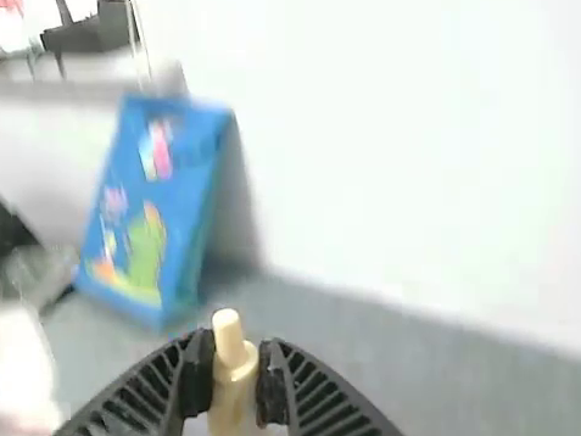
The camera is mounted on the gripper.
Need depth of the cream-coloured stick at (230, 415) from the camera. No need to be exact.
12 centimeters
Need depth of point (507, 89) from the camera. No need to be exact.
47 centimeters
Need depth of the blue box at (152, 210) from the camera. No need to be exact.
69 centimeters
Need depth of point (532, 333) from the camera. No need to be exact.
55 centimeters
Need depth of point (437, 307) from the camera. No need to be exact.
61 centimeters
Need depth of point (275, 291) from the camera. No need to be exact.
69 centimeters
